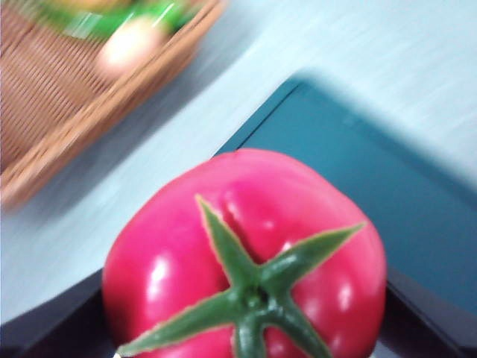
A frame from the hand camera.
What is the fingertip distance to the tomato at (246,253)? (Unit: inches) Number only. 1.8
